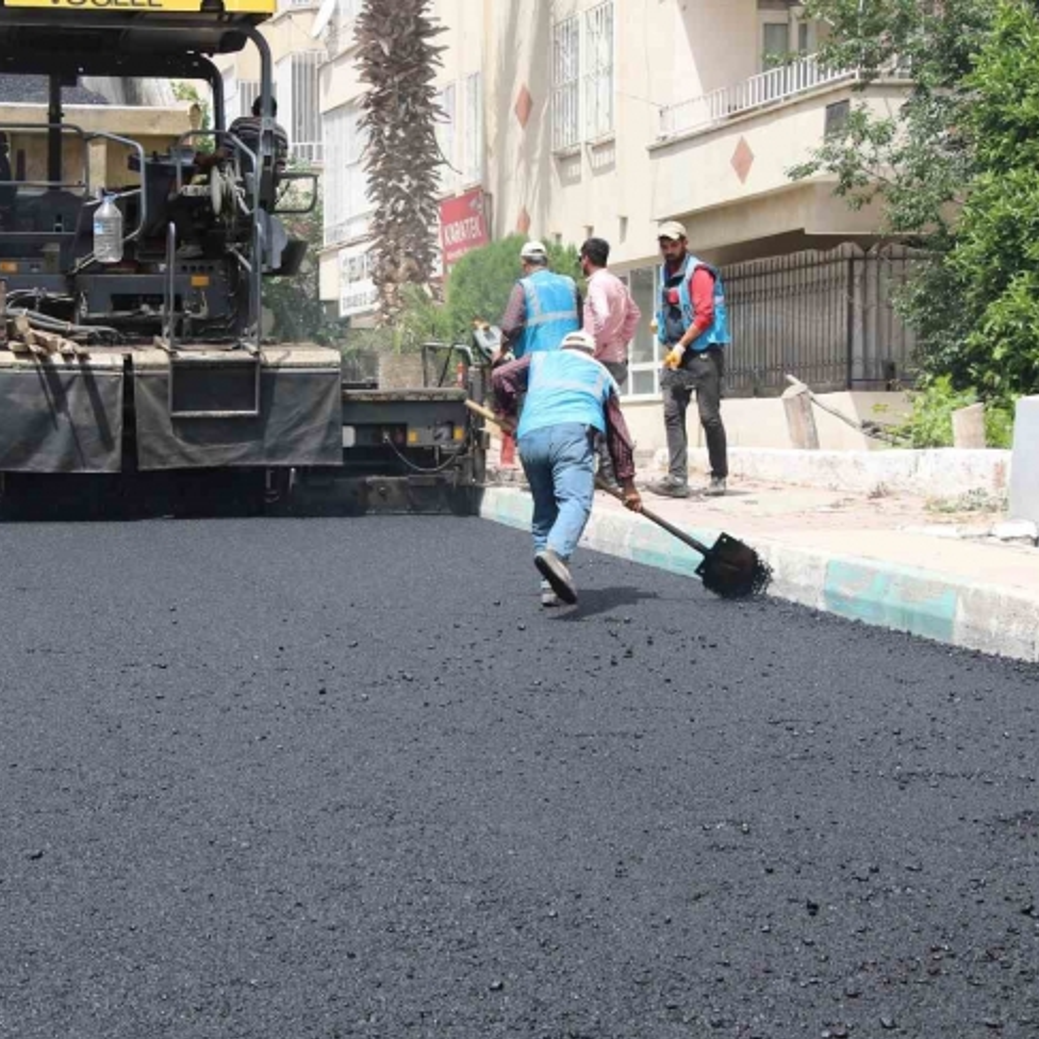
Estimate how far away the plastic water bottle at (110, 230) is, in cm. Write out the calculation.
Endpoints: (108, 195), (108, 264)
Physical size ≈ 40.0 cm
Size in pixels = 264 - 195 = 69 px
Focal length ≈ 2160 px
Distance = focal length × physical size / size in pixels = 2160 × 40.0 / 69 = 1252.2 cm
